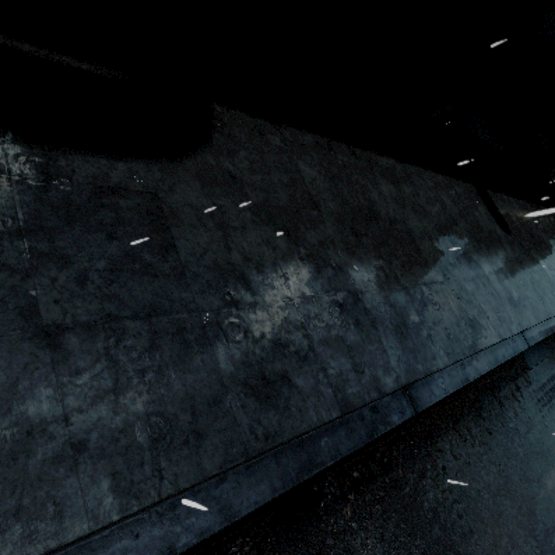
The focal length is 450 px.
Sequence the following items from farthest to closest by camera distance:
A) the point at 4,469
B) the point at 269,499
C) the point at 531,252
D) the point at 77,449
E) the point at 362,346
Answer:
the point at 531,252
the point at 362,346
the point at 269,499
the point at 77,449
the point at 4,469

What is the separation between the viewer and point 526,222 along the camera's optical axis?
1464cm

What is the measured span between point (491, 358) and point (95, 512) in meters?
6.59

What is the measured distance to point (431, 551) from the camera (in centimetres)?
470

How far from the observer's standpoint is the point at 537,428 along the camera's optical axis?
7947 millimetres

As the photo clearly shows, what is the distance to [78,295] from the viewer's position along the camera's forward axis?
10.6 feet

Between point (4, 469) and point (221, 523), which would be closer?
point (4, 469)

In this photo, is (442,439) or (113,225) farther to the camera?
(442,439)

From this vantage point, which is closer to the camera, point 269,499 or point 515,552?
point 269,499

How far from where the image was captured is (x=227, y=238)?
4.56 metres

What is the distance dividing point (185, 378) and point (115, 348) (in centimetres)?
58

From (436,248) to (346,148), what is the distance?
250cm

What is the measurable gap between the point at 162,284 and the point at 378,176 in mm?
5483

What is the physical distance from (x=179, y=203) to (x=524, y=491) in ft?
20.9

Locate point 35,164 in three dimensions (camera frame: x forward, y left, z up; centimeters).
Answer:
(350, 189, 89)

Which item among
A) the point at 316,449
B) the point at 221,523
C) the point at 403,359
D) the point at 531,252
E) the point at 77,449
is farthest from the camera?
the point at 531,252

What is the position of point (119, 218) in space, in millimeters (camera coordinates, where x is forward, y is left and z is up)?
(3784, 1333, 502)

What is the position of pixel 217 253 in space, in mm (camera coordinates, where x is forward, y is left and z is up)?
(4359, 582, 238)

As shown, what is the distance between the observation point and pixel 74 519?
2.56 meters

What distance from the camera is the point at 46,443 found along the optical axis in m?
2.64

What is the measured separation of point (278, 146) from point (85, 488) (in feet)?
15.9

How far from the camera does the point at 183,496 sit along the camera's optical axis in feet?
9.82

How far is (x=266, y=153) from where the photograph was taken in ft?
19.3
